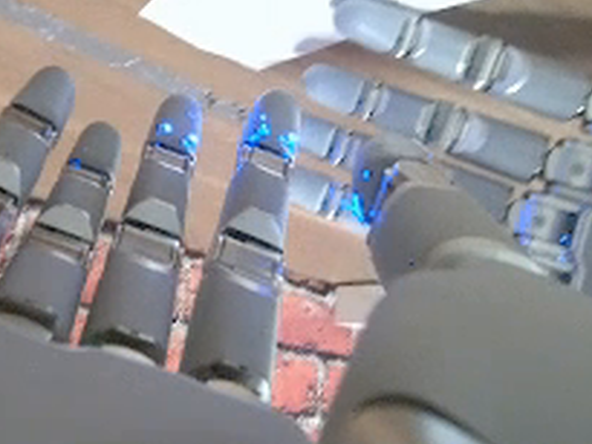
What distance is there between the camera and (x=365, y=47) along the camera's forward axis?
25.7 cm

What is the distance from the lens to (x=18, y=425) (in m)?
0.060

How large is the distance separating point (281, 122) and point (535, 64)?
117 millimetres

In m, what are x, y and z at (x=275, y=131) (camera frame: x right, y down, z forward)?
(-0.006, -0.022, 0.166)

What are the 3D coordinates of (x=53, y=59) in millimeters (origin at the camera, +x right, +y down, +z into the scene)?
(-118, -73, 293)

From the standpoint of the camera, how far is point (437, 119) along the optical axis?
258 mm

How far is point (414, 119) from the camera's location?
0.851 feet

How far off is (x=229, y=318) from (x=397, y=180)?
41 mm

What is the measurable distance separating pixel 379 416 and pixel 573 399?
0.018 metres

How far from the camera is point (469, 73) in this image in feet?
0.800

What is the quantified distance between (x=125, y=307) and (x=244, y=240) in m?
0.030

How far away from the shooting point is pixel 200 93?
327 mm

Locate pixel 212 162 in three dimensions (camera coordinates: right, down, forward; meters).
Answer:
(-0.058, -0.037, 0.426)

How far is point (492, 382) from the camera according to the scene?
0.201ft

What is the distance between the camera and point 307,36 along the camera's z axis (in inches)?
10.62

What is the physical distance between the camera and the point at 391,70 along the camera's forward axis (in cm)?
29.8
